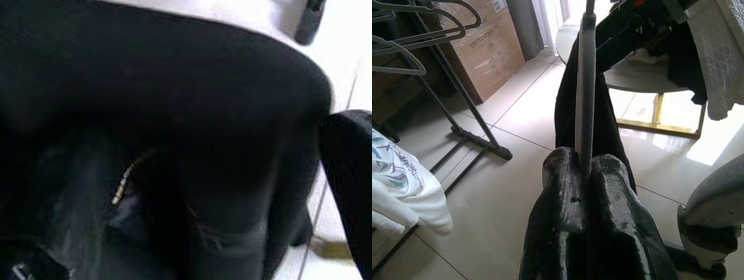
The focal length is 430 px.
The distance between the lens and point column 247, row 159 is 4.3 inches.
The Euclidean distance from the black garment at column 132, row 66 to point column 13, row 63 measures 1.0 inches.
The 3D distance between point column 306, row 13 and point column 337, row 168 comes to 27.0 inches.
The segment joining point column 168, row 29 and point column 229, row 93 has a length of 0.8 inches.
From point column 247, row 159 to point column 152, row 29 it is 1.6 inches.
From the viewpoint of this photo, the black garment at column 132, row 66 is 3.6 inches away.
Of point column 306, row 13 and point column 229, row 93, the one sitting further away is point column 306, row 13.
